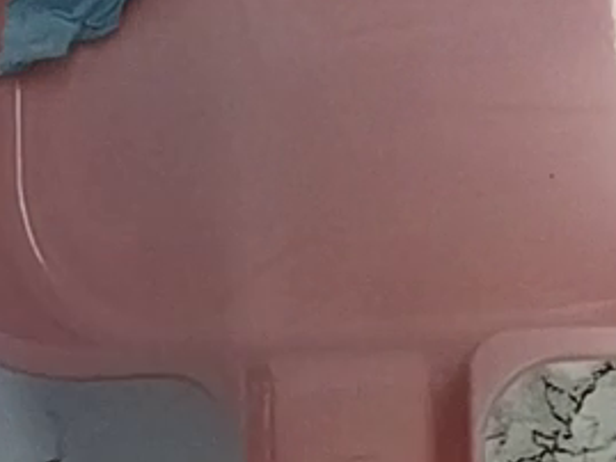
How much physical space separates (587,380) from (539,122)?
0.087 meters

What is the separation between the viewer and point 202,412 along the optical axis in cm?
17.1

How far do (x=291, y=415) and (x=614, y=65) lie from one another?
76mm

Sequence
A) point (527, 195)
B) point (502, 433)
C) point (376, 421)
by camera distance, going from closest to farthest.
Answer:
point (376, 421), point (527, 195), point (502, 433)

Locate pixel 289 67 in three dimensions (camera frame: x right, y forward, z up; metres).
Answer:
(-0.003, 0.123, 0.026)

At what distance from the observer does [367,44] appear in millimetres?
122

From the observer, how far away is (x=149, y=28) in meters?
0.127

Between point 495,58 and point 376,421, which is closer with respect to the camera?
point 376,421

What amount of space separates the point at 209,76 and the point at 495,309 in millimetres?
59

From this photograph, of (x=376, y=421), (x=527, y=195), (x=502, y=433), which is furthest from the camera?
(x=502, y=433)

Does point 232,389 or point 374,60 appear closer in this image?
point 232,389

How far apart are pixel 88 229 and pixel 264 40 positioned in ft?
0.138

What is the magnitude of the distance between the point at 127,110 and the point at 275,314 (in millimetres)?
42

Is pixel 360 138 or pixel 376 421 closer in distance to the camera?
pixel 376 421

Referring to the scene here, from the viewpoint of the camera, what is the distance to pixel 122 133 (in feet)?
0.407

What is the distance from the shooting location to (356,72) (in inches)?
4.77

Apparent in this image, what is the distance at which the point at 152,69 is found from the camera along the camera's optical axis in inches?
4.94

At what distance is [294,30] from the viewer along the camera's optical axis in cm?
12.4

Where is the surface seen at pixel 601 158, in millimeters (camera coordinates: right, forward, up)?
(44, 112, 11)

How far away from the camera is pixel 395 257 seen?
11.5 cm

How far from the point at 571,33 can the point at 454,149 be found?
28 mm

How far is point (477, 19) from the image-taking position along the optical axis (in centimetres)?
12.0

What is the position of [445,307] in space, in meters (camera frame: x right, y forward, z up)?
(0.020, 0.111, -0.011)
